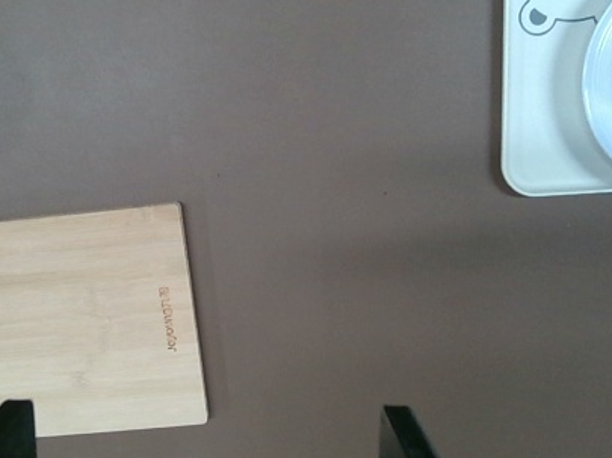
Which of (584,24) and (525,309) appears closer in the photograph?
(584,24)

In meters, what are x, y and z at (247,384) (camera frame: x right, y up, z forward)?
(-0.064, -0.167, 0.629)

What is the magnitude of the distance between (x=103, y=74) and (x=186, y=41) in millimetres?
88

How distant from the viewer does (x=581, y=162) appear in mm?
607

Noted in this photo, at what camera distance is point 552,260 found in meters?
0.628

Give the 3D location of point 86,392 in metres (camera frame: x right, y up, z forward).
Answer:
(-0.232, -0.173, 0.603)

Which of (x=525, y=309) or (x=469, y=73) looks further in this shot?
(x=525, y=309)

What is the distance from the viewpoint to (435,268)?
62.0cm

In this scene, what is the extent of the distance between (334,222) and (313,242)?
0.029 m

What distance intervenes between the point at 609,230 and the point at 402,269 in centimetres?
21.2

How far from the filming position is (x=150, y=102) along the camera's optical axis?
562 millimetres

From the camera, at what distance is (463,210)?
0.610m

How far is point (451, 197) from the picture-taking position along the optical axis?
60.6 centimetres

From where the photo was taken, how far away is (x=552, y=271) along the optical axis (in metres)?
0.630

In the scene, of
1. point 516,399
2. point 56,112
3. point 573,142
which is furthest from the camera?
point 516,399

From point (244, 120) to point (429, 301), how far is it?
0.879 ft

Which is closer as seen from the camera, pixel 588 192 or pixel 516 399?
pixel 588 192

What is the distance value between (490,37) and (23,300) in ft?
1.749

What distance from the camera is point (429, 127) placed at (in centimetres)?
59.1

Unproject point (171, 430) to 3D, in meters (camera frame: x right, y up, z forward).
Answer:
(-0.148, -0.220, 0.633)

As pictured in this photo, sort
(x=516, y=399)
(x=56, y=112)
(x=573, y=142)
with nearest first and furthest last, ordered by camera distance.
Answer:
1. (x=56, y=112)
2. (x=573, y=142)
3. (x=516, y=399)

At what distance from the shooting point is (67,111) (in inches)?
21.92

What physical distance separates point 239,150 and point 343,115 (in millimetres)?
108
